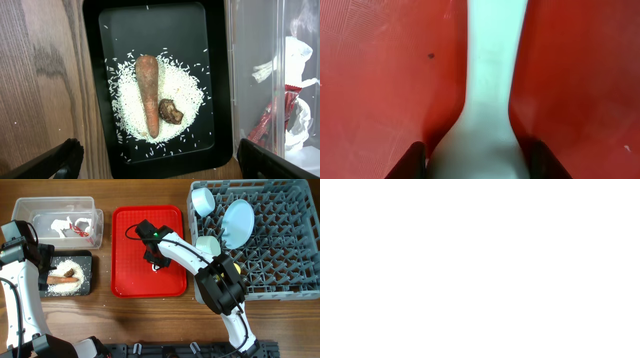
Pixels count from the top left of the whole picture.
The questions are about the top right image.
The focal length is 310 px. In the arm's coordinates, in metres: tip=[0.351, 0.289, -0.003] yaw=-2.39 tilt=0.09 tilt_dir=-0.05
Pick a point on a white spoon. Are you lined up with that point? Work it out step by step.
White spoon: pixel (495, 17)
Spot straight below the gripper: (476, 157)
Error right in the image ≈ 0.005 m
Error up in the image ≈ 0.045 m
Image right, in the arm's axes = (cos(yaw), sin(yaw)) = (cos(-2.39), sin(-2.39)) = (-0.731, -0.683)
Image up, in the arm's axes = (-sin(yaw), cos(yaw)) = (0.683, -0.731)
Move = error right * image right + error up * image up = 0.005 * (-0.731, -0.683) + 0.045 * (0.683, -0.731) = (0.027, -0.036) m
New position = tip + move = (0.351, 0.289) + (0.027, -0.036) = (0.378, 0.253) m
Length of the move = sqrt(0.027^2 + (-0.036)^2) = 0.045 m
Lined up (within 0.02 m)? 0.045 >= 0.02, so no
